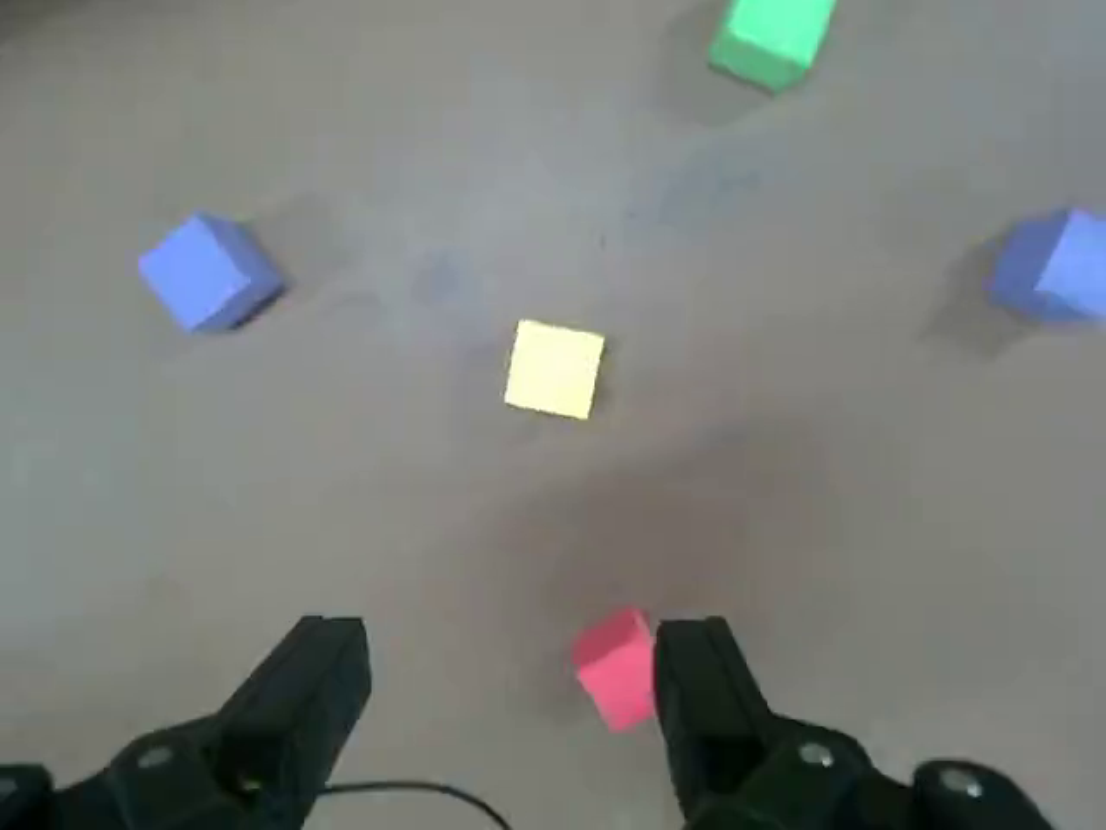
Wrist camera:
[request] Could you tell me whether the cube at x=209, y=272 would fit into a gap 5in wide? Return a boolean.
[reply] True
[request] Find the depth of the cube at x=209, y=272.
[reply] Approximately 18.4in
